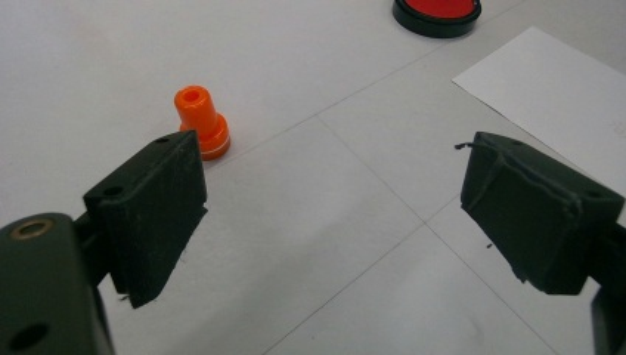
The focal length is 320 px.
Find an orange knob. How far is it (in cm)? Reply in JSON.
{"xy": [201, 119], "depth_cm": 16.0}
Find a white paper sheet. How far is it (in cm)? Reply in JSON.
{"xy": [542, 83], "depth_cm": 22.3}
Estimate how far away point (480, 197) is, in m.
0.089
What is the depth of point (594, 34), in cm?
25.6
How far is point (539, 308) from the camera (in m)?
0.142
